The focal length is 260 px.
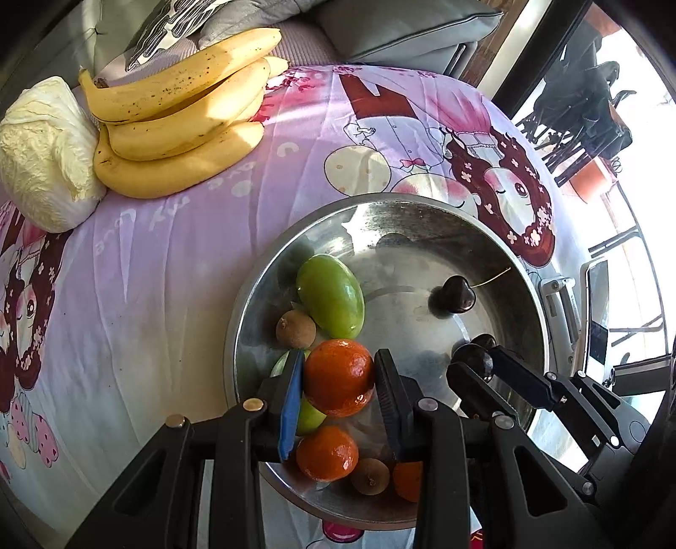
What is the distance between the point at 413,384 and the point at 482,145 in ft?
1.004

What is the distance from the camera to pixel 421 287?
192mm

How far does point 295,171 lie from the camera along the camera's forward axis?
0.201 metres

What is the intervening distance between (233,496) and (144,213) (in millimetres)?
235

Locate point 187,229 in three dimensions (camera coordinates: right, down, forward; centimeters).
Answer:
(-12.0, -4.9, 18.0)

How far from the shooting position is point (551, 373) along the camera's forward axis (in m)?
0.109

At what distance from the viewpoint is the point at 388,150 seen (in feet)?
0.728

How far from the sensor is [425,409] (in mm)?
76

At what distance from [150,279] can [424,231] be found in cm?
21.9

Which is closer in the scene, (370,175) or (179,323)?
(179,323)

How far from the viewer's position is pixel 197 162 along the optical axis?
0.181 m

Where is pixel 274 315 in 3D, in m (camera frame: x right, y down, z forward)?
(-0.040, 0.016, 0.162)

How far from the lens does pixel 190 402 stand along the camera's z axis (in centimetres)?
14.7

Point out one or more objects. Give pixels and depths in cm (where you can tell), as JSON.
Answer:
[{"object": "brown longan", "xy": [296, 330], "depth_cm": 15.4}, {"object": "orange tangerine", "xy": [338, 377], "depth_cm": 10.6}, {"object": "green oval fruit", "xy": [331, 299], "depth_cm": 15.0}, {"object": "napa cabbage", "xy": [44, 152]}, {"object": "steel bowl", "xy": [401, 274], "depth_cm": 19.2}, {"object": "stem", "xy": [492, 279], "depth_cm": 18.5}]

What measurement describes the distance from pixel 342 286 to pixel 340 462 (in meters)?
0.104

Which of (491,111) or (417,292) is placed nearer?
(417,292)

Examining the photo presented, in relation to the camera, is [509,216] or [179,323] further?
[509,216]

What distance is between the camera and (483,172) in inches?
9.08
